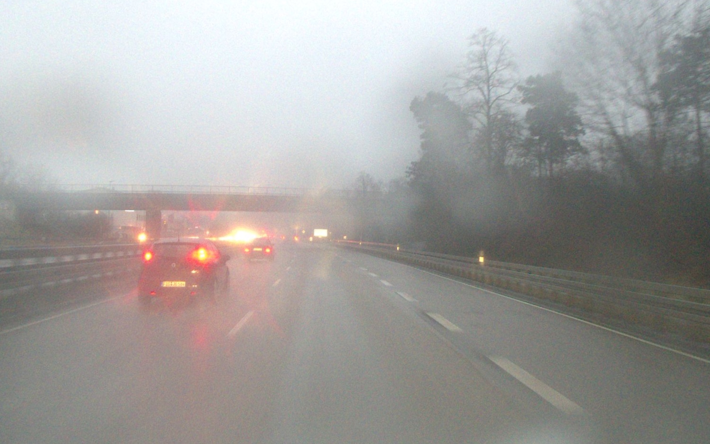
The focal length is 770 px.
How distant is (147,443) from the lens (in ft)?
19.5

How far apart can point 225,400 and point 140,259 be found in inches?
332

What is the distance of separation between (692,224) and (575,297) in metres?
9.56

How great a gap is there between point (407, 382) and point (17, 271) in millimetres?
11105

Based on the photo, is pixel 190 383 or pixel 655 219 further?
pixel 655 219

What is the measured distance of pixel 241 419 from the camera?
6.45 meters

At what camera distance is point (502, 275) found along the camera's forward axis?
98.6 feet

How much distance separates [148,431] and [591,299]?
49.6 feet

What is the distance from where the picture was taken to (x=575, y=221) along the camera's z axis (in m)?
40.0

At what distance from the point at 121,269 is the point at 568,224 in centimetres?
2978

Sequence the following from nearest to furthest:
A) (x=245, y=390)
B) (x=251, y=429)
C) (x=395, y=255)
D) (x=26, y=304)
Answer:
(x=251, y=429) → (x=245, y=390) → (x=26, y=304) → (x=395, y=255)

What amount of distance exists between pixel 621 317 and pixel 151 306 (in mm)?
10403

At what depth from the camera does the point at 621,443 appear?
20.0ft

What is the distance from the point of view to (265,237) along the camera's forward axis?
4385 cm

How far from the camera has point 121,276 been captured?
14.9 m

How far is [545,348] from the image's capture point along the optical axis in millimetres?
11242

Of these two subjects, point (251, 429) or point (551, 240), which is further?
point (551, 240)

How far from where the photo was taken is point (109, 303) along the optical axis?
14.6 m

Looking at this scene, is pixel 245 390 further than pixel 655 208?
No

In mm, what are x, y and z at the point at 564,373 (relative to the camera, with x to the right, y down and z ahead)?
(2467, 1707, 9046)

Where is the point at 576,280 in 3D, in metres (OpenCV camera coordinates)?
(9.20, 2.32, 31.89)

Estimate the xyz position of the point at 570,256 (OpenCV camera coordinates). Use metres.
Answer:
(10.66, 1.63, 38.03)

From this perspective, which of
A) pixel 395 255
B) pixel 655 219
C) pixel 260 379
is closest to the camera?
pixel 260 379
